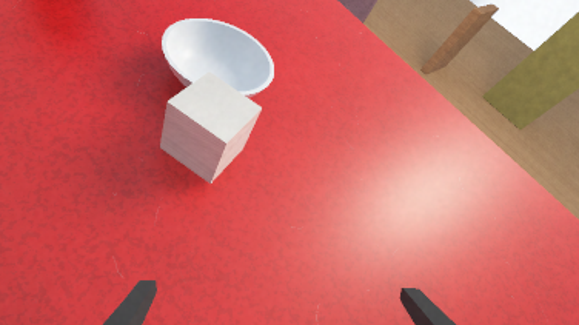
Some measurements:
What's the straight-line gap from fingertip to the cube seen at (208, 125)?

Close to 92 mm.

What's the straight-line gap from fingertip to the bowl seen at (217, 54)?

Close to 200 mm.

